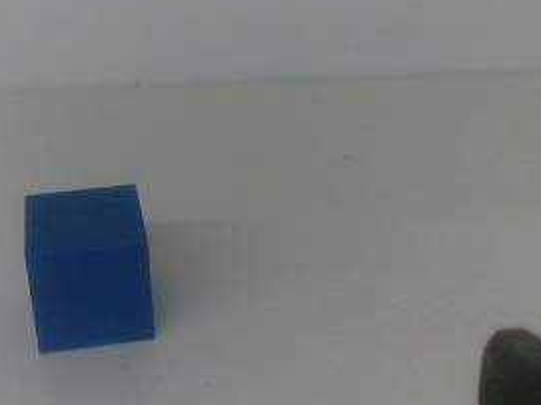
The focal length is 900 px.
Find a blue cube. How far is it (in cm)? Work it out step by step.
Location: (88, 266)
Opposite edges: (80, 191), (97, 346)
Size in the image = √((97 − 80)² + (346 − 191)²) = 156 px
Physical size ≈ 6.7 cm
Distance from the camera = focal length × physical size ÷ size in the image = 900 × 6.7 ÷ 156 = 38.7 cm
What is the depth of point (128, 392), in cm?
36.0
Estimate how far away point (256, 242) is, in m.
0.455
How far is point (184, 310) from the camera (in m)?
0.406
